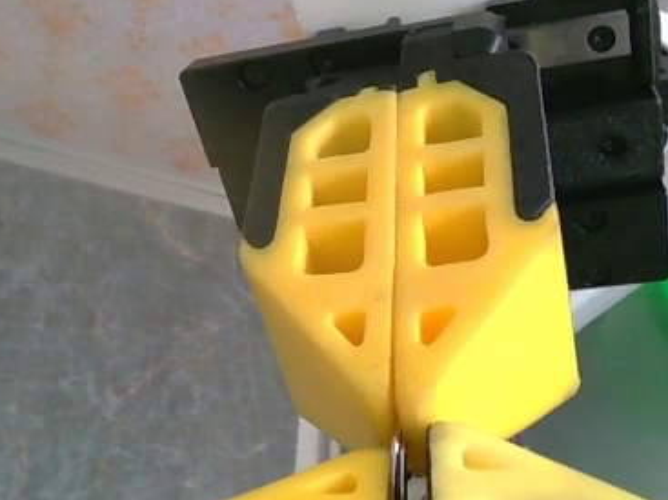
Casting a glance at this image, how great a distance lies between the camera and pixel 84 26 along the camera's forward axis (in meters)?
0.668

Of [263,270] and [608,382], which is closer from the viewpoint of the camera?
[263,270]

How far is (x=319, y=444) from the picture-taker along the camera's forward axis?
54.9 cm

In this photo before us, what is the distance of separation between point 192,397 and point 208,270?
0.127m

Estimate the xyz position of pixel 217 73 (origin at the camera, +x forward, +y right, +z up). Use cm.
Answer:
(15.5, -2.5, 3.8)

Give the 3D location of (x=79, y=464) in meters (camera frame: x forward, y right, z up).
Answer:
(0.484, -0.162, -0.137)

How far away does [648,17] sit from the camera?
0.463 feet

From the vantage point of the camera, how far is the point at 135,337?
564 millimetres

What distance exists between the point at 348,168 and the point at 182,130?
65.2cm

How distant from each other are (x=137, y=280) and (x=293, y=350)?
512 mm

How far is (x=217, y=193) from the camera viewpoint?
0.717 metres

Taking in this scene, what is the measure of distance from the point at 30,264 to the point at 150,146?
22.1 centimetres

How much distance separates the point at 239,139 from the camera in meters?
0.163

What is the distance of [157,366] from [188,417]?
0.048 meters

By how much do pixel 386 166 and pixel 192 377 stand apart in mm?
464

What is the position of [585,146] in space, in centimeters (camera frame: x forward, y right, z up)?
(15.3, 5.5, 2.3)

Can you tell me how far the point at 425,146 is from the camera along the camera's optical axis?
0.118 meters

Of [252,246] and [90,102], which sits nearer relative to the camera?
[252,246]

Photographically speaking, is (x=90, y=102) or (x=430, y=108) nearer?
(x=430, y=108)

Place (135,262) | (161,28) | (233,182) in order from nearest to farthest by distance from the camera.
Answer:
(233,182), (135,262), (161,28)

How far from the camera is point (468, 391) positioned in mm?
96

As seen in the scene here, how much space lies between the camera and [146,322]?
1.889 feet

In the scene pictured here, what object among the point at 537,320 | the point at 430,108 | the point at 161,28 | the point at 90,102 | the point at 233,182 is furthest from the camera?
the point at 90,102
